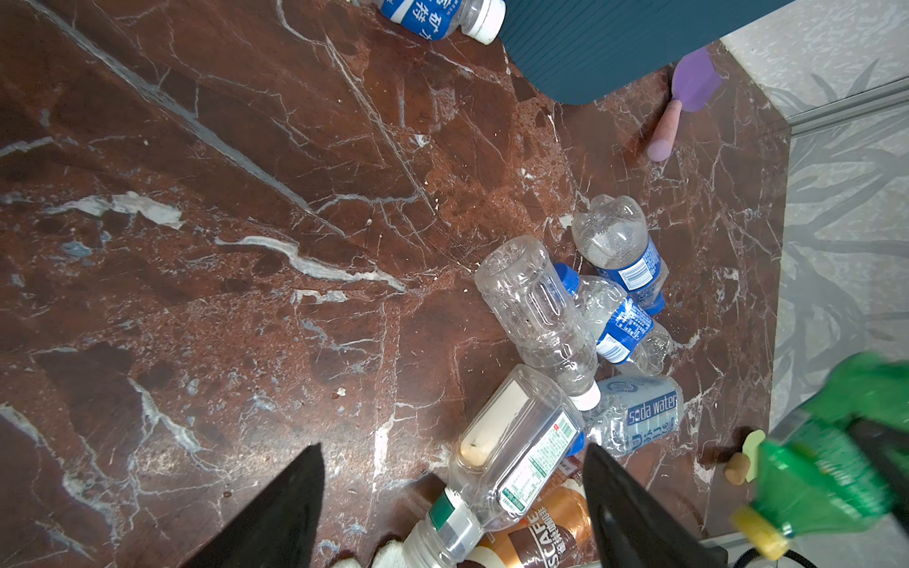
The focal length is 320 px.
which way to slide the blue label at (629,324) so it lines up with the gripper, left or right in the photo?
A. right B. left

B

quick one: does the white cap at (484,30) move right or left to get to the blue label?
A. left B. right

B

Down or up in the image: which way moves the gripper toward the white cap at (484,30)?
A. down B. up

B

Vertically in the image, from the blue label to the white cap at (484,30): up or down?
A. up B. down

A

